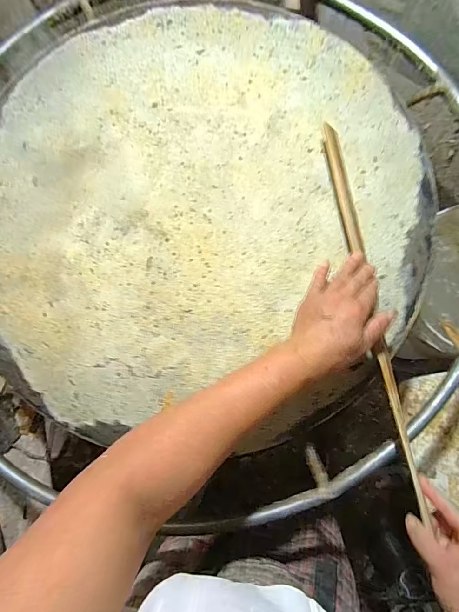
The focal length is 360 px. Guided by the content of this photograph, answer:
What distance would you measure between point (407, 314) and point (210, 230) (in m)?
0.278

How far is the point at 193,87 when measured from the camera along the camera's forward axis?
0.550 m

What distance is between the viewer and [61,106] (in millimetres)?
562

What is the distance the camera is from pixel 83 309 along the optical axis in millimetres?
488

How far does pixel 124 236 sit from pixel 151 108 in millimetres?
188

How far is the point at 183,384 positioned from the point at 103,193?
278mm

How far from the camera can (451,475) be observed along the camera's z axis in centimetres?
56.5

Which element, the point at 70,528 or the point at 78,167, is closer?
the point at 70,528

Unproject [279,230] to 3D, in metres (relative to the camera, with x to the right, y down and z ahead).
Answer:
(0.068, -0.096, 0.486)

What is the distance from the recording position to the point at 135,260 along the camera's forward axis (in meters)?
0.496

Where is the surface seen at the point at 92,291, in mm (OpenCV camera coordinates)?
(-174, -15, 493)

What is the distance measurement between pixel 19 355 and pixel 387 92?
0.608m

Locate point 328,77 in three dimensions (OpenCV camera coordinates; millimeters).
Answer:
(142, -316, 535)

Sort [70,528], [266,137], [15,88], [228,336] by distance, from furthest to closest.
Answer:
1. [15,88]
2. [266,137]
3. [228,336]
4. [70,528]

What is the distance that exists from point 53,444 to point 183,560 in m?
0.315

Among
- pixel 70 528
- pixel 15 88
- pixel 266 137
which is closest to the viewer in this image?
pixel 70 528

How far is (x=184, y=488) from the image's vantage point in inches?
11.52

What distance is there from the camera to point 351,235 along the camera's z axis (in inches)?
17.97

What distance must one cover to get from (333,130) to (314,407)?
0.367 meters

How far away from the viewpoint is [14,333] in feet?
1.604

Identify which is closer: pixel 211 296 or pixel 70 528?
pixel 70 528

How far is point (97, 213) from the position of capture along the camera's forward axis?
516 millimetres

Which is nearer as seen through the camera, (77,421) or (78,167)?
(77,421)
